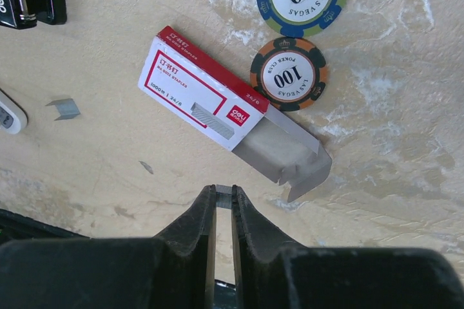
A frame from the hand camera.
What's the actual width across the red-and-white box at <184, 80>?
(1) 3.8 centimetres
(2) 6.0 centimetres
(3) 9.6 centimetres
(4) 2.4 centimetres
(1) 3.8 centimetres
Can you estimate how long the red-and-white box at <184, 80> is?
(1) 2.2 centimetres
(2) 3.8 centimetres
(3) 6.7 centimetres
(3) 6.7 centimetres
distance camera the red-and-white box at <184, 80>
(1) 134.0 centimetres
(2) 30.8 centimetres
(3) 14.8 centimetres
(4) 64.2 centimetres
(3) 14.8 centimetres
